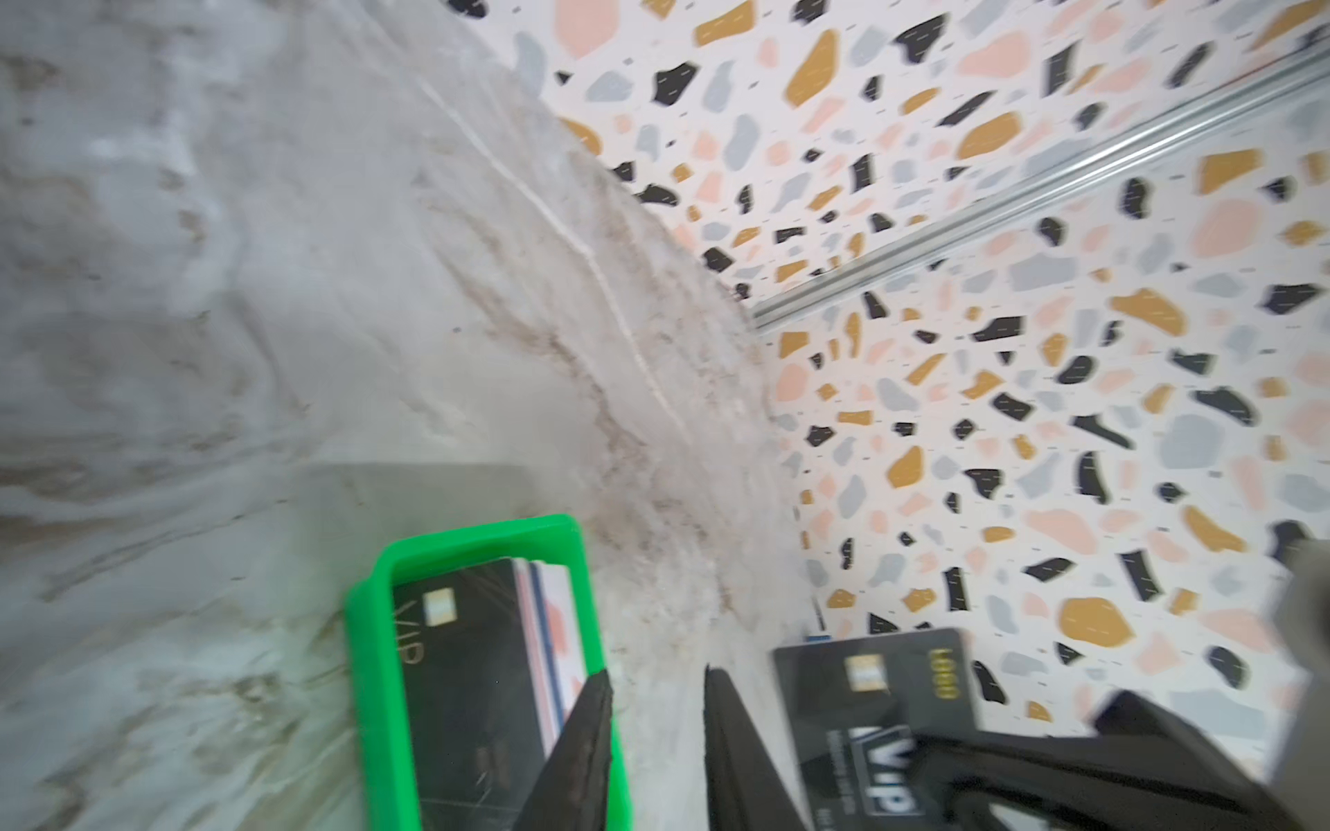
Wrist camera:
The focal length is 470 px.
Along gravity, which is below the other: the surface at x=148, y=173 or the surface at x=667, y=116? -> the surface at x=148, y=173
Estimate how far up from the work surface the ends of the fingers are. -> about 129 mm
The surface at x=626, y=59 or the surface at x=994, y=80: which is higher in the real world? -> the surface at x=994, y=80
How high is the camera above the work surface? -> about 189 mm
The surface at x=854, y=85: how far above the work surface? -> about 212 mm
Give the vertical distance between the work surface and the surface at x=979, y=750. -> about 177 mm
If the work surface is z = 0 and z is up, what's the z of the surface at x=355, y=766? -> about 0 mm
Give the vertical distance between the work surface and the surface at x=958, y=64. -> about 298 mm
